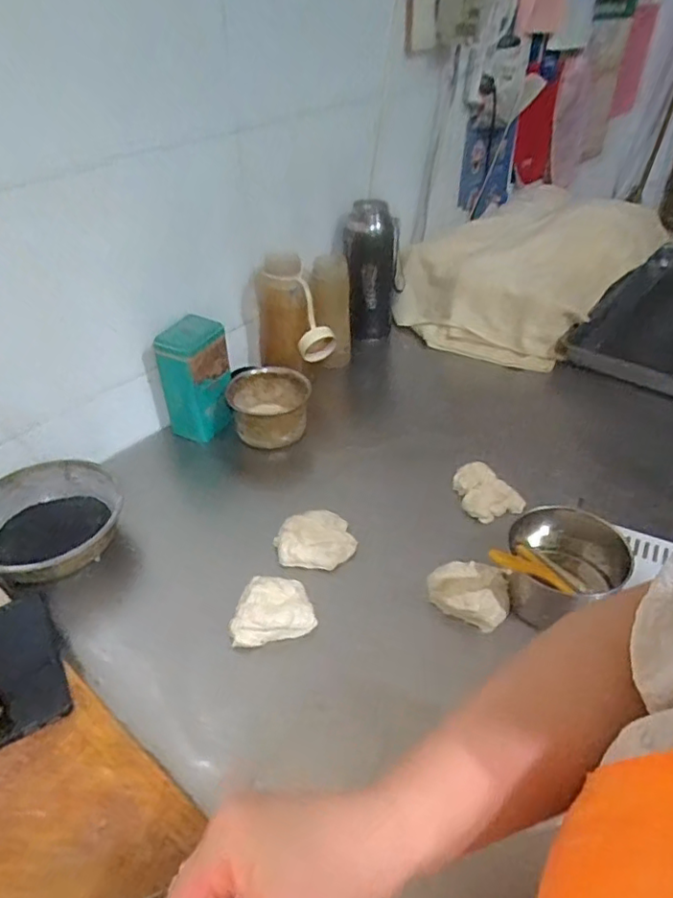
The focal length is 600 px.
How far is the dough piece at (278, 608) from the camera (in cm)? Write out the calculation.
Edge pixels: (229, 624), (317, 623)
True span ≈ 10.0 cm
Span in pixels = √((317 − 229)² + (624 − 623)²) = 88 px
Distance = focal length × true span ÷ span in pixels = 600 × 10.0 ÷ 88 = 68.2 cm
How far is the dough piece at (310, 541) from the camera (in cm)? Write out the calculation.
Edge pixels: (273, 541), (357, 541)
True span ≈ 10.6 cm
Span in pixels = 357 − 273 = 84 px
Distance = focal length × true span ÷ span in pixels = 600 × 10.6 ÷ 84 = 75.7 cm
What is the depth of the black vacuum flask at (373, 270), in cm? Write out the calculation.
Edge pixels: (370, 199), (370, 341)
True span ≈ 23.2 cm
Span in pixels = 341 − 199 = 142 px
Distance = focal length × true span ÷ span in pixels = 600 × 23.2 ÷ 142 = 98.0 cm
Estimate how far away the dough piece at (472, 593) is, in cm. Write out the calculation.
Edge pixels: (427, 596), (508, 596)
True span ≈ 9.3 cm
Span in pixels = 508 − 427 = 81 px
Distance = focal length × true span ÷ span in pixels = 600 × 9.3 ÷ 81 = 68.9 cm
